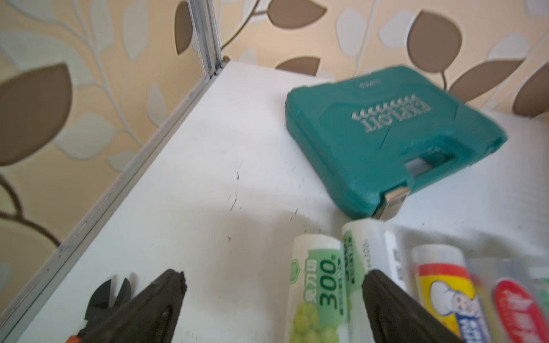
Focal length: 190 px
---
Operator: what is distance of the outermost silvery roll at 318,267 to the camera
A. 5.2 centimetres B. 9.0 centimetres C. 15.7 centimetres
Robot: C
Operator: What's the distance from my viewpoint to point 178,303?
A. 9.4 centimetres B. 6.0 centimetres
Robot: A
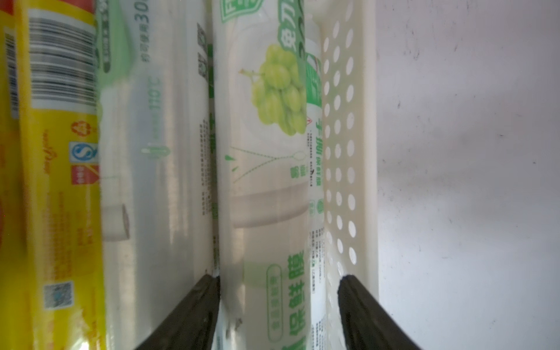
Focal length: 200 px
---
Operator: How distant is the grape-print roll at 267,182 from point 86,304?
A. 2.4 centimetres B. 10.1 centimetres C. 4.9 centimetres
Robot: B
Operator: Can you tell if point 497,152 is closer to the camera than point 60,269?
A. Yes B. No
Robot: B
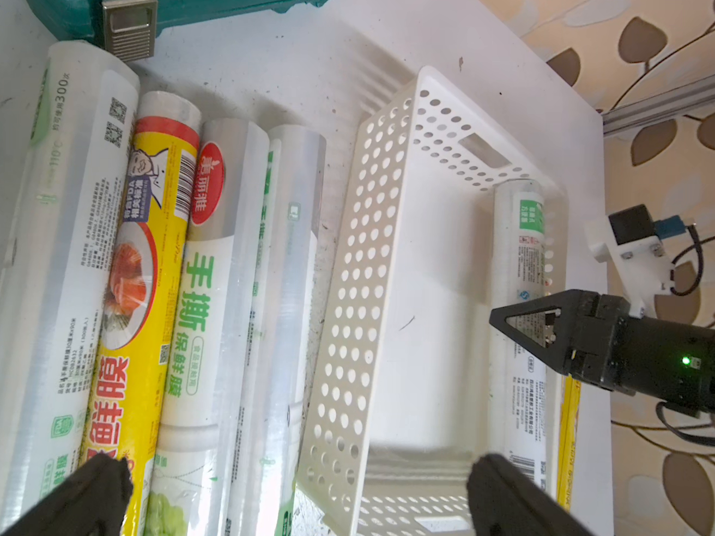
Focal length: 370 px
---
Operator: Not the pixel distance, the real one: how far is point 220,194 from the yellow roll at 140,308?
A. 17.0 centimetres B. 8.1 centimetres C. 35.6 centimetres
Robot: B
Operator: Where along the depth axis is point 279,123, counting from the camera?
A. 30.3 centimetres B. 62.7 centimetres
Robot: A
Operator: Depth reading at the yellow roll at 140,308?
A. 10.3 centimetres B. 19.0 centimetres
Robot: B
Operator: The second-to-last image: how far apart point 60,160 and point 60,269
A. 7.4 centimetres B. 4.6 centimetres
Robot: B
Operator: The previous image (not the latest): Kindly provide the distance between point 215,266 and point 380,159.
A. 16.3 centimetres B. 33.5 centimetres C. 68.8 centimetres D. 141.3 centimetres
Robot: A
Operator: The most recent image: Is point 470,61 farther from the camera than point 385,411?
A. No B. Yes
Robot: B
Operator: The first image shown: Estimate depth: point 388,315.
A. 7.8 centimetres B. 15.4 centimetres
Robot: A
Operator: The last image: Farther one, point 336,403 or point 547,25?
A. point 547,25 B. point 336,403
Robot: A
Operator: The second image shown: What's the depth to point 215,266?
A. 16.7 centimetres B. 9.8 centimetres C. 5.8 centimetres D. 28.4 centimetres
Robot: B
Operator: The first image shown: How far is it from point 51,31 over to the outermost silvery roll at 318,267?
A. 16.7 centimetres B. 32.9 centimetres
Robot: B
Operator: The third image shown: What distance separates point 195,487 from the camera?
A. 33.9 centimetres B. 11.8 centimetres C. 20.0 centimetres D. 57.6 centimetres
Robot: C
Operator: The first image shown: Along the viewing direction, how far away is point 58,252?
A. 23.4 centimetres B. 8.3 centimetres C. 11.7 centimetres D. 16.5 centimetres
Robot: A
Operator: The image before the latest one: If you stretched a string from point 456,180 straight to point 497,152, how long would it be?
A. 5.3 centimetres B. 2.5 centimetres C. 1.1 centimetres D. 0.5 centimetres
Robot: A
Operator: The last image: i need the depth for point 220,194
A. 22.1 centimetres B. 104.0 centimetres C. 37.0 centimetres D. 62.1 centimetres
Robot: A
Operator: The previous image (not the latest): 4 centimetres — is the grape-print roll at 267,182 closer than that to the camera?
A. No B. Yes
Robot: A
